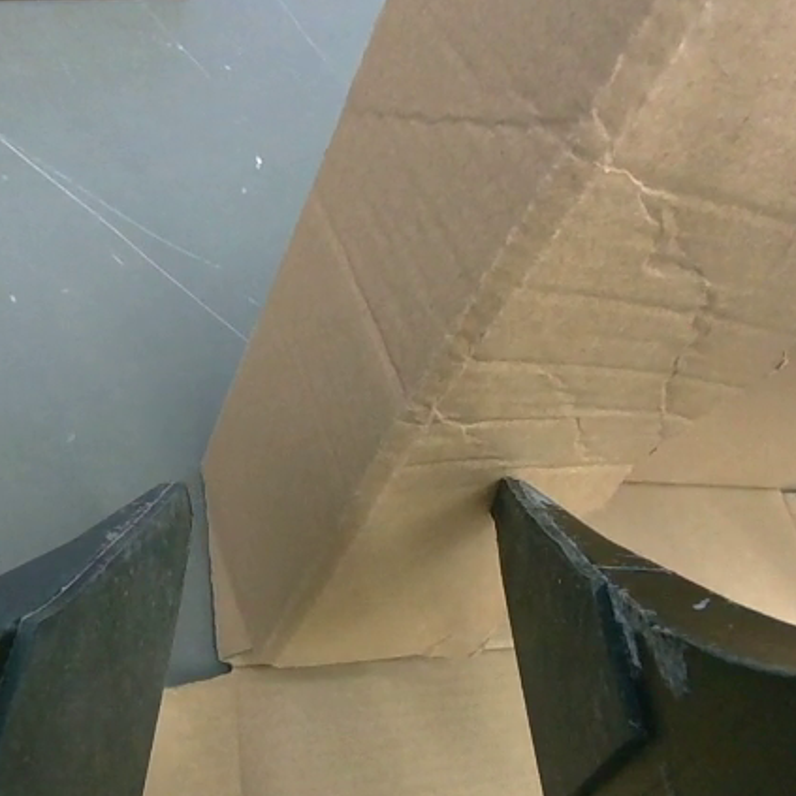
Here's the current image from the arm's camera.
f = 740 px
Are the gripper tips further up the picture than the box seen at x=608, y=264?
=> No.
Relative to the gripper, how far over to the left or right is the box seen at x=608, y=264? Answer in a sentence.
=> The lateral shift required before the jaws line up with the box seen at x=608, y=264 is 3.8 cm to the right.
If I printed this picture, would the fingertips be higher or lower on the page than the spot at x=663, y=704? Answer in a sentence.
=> In the picture, the fingertips appear higher than the spot at x=663, y=704.
